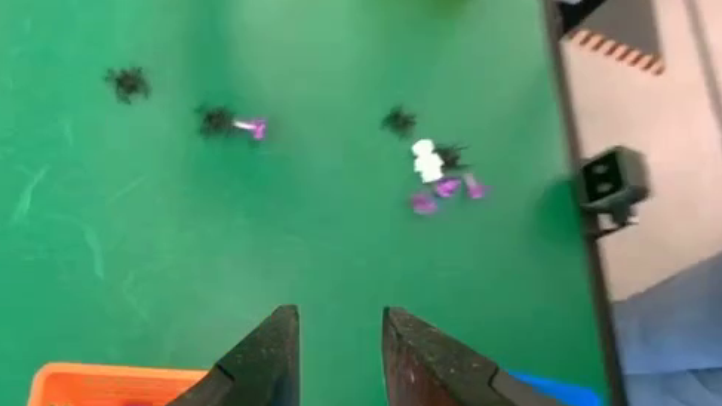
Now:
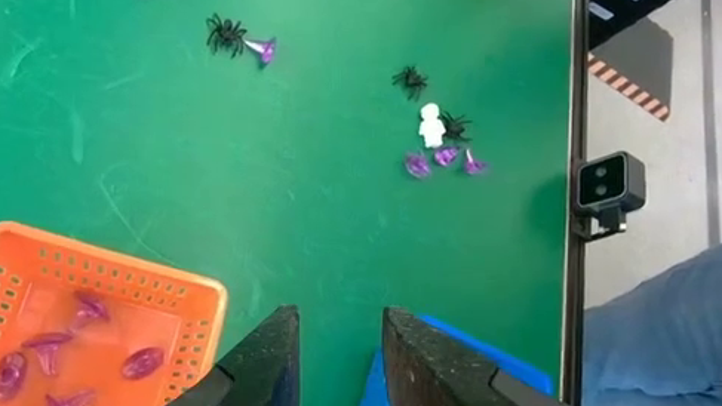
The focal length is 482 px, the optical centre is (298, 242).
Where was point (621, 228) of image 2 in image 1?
[632, 222]
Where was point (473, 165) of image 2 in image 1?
[476, 190]
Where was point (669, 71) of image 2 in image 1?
[655, 25]
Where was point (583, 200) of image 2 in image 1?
[590, 198]
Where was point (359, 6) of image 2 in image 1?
[334, 62]
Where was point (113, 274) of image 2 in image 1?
[154, 386]
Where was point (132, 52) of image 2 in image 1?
[131, 159]
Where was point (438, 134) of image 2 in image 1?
[435, 167]
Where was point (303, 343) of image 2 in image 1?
[344, 404]
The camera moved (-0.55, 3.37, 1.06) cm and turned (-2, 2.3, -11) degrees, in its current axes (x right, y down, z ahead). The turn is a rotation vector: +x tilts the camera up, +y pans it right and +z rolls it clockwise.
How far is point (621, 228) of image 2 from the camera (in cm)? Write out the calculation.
Same point in image 1: (632, 222)
Lens distortion: small
Corrected for the turn = (632, 222) rotated by (2, -2.3, 11) degrees = (603, 267)
Shift in y = 267 - 228 = 39 px
Pixels from centre = 267 - 242 = 25 px
Depth = (focal length × move down - pixels from centre × move ahead) / shift = (482 × 3.37 - 25 × 1.06) / 39 = (1624.34 - 26.5) / 39 = 1597.84 / 39 = 41.0 cm
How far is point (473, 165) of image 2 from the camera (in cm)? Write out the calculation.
Same point in image 1: (476, 190)
Lens distortion: small
Corrected for the turn = (476, 190) rotated by (2, -2.3, 11) degrees = (463, 207)
Shift in y = 207 - 165 = 42 px
Pixels from centre = 207 - 242 = -35 px
Depth = (focal length × move down - pixels from centre × move ahead) / shift = (482 × 3.37 - (-35) × 1.06) / 42 = (1624.34 - (-37.1)) / 42 = 1661.44 / 42 = 39.6 cm
